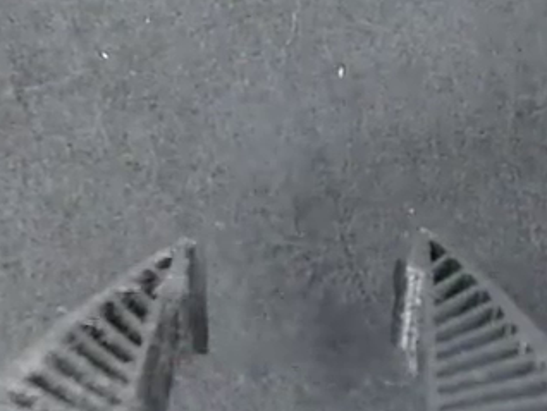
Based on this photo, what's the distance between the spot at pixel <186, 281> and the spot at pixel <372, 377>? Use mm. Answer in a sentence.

The spot at pixel <186, 281> and the spot at pixel <372, 377> are 54 mm apart.

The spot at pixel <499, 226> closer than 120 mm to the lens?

No.

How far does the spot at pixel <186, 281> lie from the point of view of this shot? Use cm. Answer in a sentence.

The depth of the spot at pixel <186, 281> is 12 cm.

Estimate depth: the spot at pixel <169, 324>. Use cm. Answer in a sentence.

The distance between the lens and the spot at pixel <169, 324> is 11 cm.

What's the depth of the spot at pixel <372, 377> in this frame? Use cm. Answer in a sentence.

The distance from the camera to the spot at pixel <372, 377> is 15 cm.

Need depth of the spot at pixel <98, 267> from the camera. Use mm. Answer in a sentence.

Relative to the camera, the spot at pixel <98, 267> sits at a depth of 157 mm.

